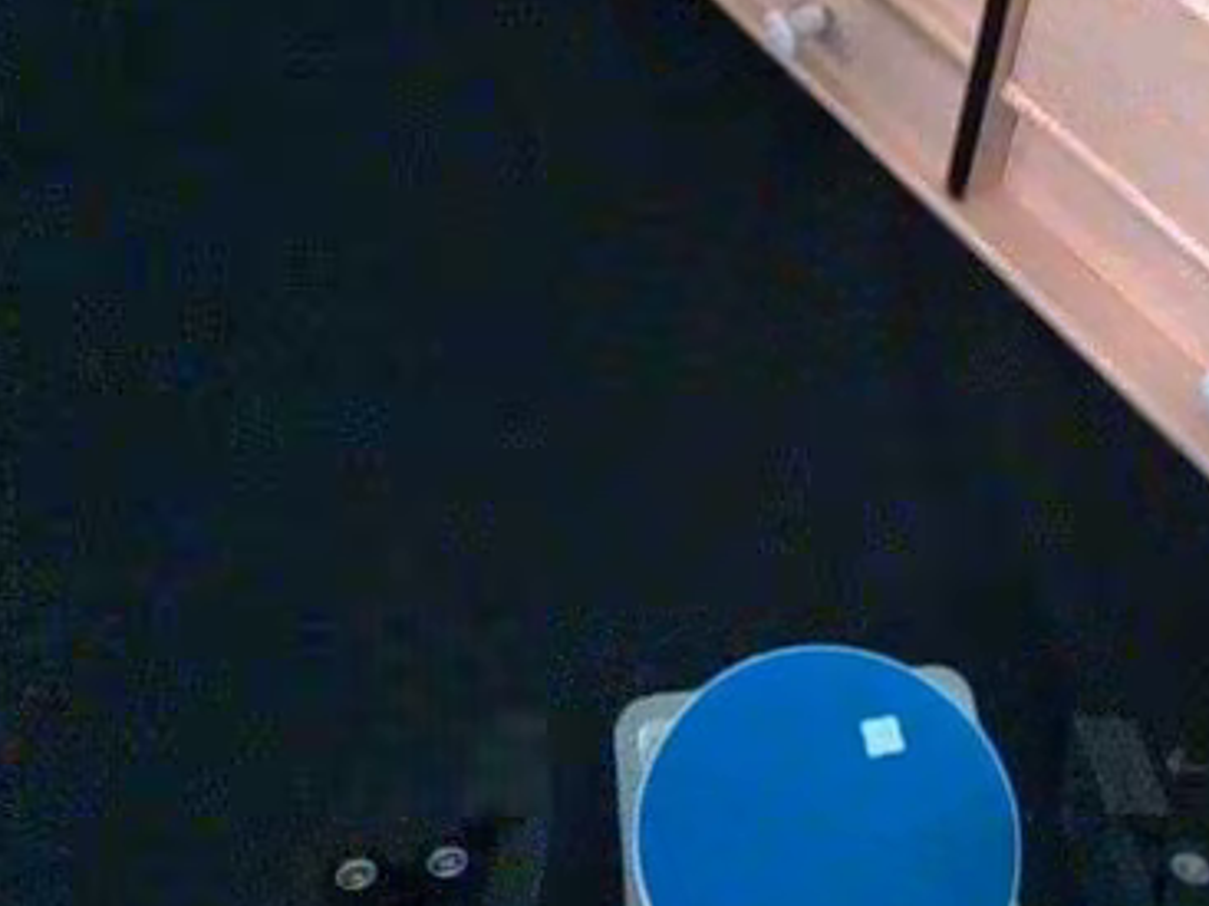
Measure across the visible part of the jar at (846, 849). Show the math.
Real size ≈ 5.6 cm
Opposite edges: (619, 862), (1023, 840)
Size in the image = √((1023 - 619)² + (862 - 840)²) = 405 px
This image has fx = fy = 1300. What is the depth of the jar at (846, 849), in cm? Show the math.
Depth = focal length × real size / size in the image = 1300 × 5.6 / 405 = 18.0 cm
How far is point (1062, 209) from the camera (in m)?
0.295
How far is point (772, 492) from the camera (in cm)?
27.1
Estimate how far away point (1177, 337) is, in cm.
28.3
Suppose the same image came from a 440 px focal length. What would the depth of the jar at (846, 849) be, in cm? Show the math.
Depth = focal length × real size / size in the image = 440 × 5.6 / 405 = 6.1 cm
